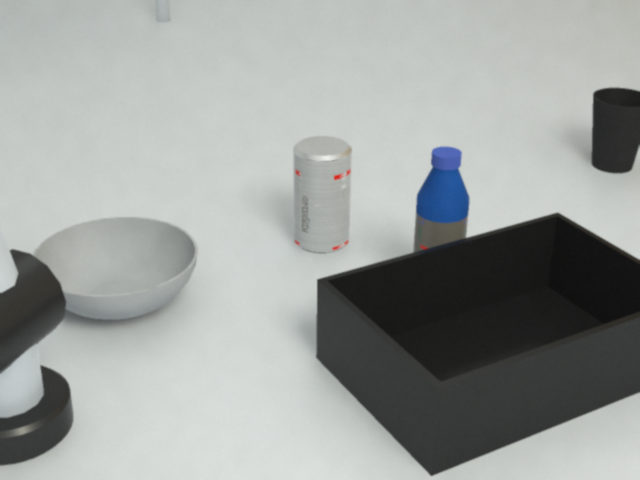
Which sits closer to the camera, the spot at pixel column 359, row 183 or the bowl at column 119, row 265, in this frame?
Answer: The bowl at column 119, row 265
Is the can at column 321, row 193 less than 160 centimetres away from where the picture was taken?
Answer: Yep
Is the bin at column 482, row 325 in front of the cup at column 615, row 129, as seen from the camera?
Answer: Yep
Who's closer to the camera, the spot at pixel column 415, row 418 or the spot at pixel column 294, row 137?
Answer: The spot at pixel column 415, row 418
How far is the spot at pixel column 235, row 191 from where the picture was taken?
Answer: Roughly 128 centimetres
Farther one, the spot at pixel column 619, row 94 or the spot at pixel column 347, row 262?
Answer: The spot at pixel column 619, row 94
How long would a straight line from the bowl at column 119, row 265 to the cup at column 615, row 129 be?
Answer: Roughly 68 centimetres
